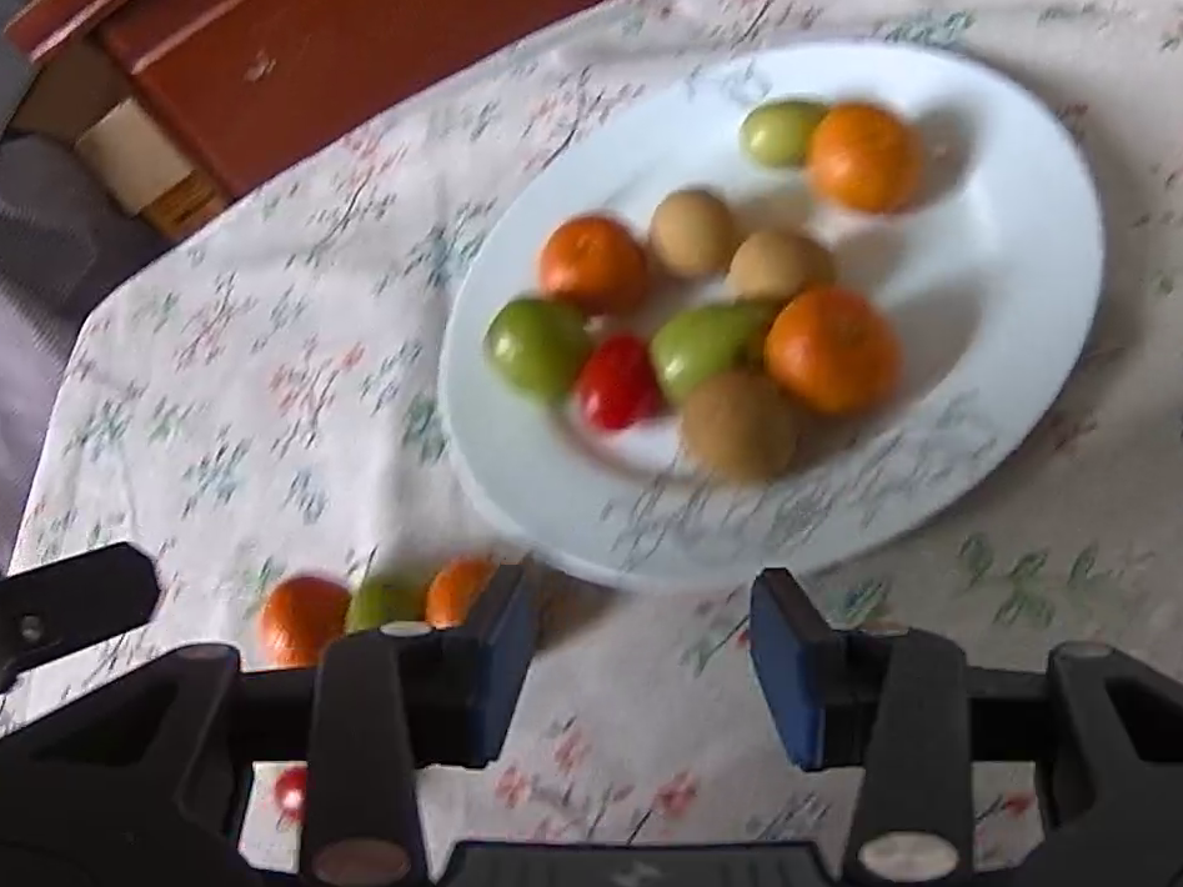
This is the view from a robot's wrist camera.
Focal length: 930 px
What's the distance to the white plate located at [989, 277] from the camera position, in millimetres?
roughly 237 millimetres
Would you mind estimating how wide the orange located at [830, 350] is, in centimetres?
roughly 3 centimetres
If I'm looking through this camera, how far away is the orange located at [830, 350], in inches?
roughly 9 inches
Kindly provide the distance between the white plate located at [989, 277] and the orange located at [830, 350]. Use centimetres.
roughly 6 centimetres
